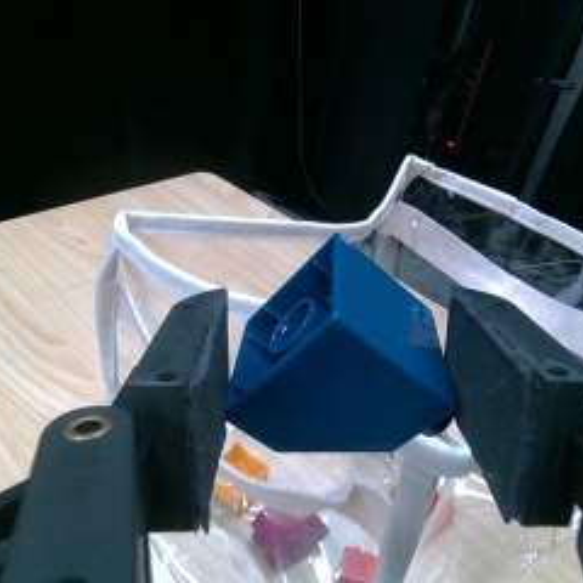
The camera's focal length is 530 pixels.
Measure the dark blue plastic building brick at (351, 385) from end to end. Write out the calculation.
Real span ≈ 4.0 cm
Edge pixels: (263, 308), (410, 436)
Span in pixels = √((410 − 263)² + (436 − 308)²) = 195 px
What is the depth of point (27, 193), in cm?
142.3
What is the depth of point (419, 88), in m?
1.540
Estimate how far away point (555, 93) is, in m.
1.597
